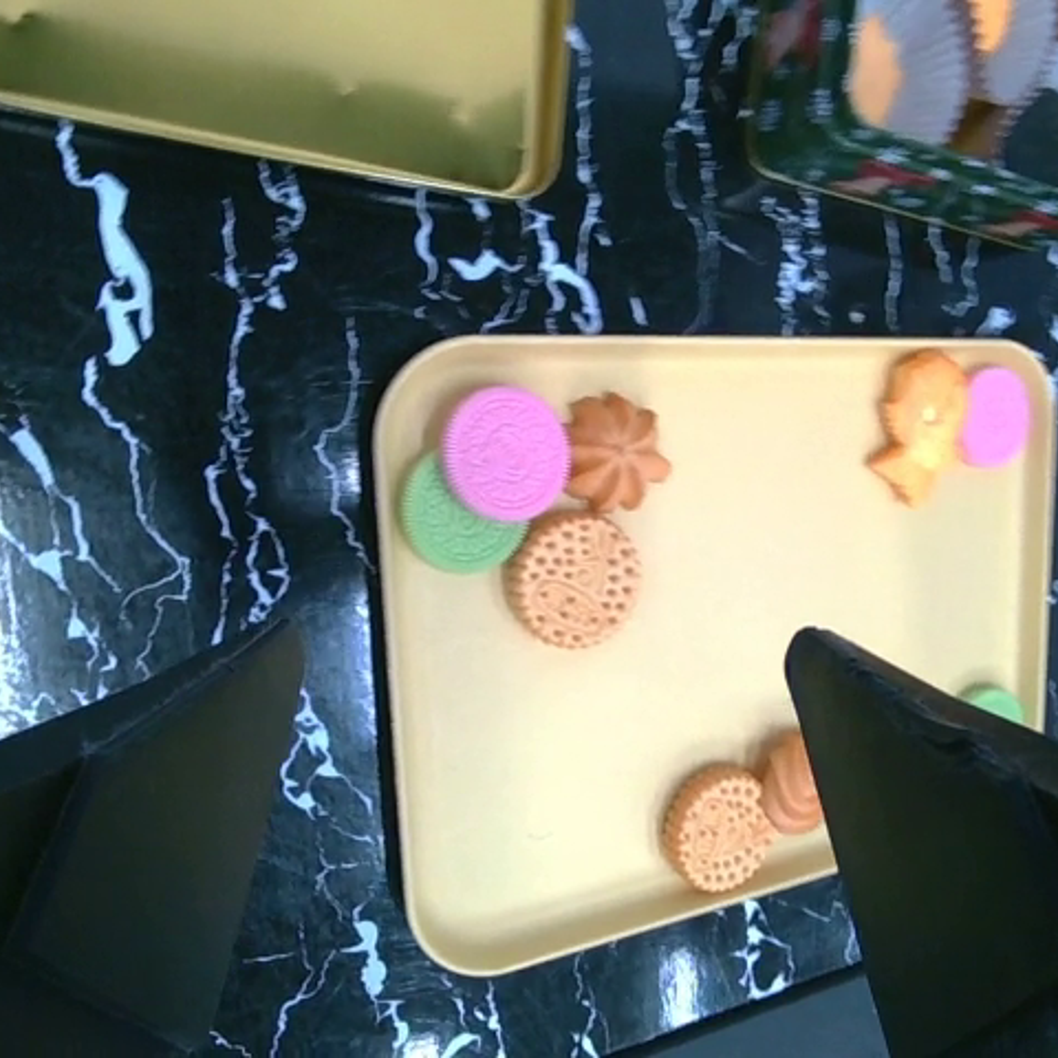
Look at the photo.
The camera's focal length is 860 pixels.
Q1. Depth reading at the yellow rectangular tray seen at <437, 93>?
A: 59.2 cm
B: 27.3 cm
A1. B: 27.3 cm

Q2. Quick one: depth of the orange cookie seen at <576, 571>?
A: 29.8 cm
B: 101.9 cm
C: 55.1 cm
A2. A: 29.8 cm

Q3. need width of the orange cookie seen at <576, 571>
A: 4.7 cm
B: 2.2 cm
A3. A: 4.7 cm

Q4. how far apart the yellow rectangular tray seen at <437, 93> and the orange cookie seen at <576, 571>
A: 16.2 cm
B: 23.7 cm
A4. A: 16.2 cm

